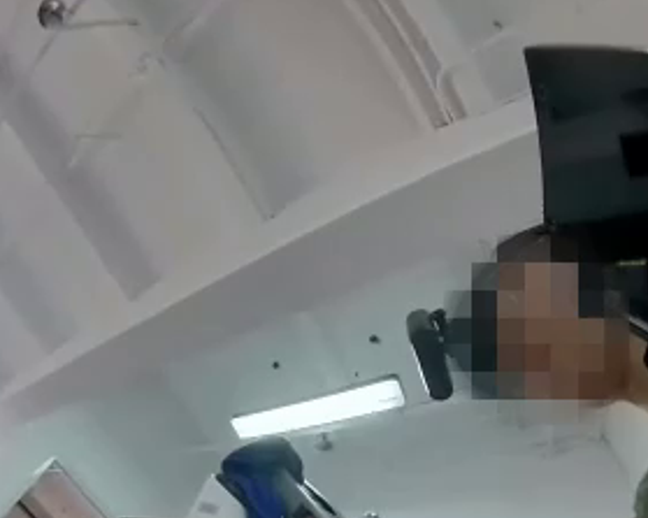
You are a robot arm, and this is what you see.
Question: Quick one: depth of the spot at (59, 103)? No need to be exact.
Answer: 2.4 m.

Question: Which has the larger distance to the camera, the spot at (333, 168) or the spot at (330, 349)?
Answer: The spot at (330, 349).

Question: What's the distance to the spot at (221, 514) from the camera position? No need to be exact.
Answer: 0.3 m.

